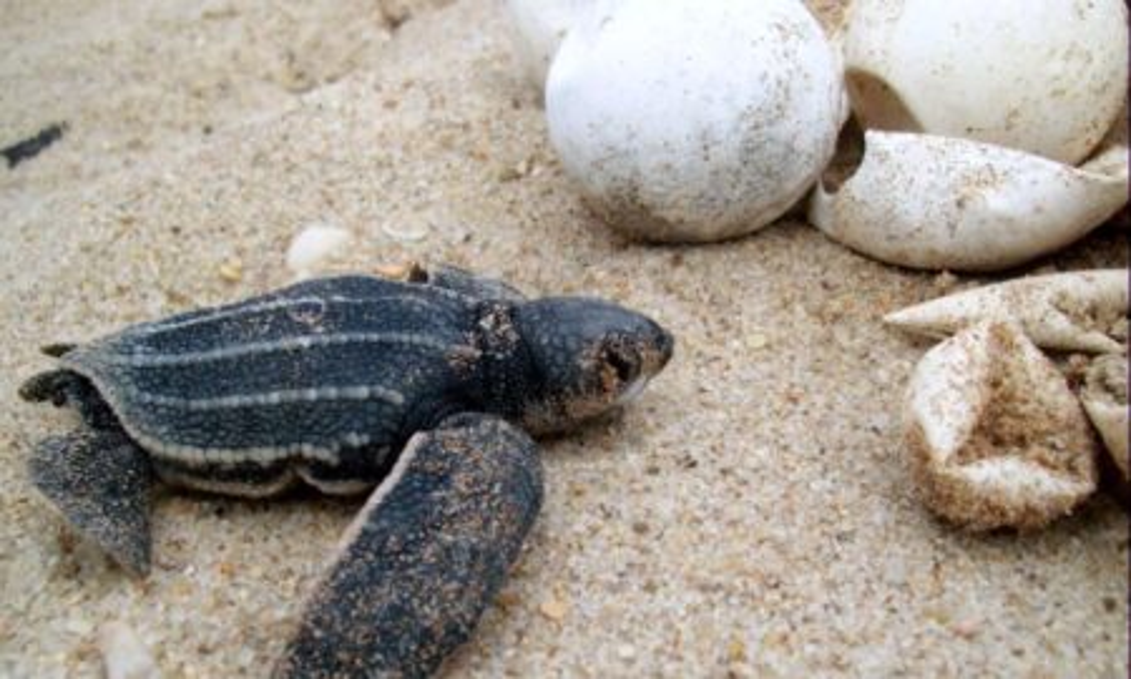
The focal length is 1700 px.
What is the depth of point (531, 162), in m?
0.369
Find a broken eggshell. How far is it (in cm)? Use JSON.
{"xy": [996, 431], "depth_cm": 26.6}
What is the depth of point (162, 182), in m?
0.366
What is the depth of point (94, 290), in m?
0.341
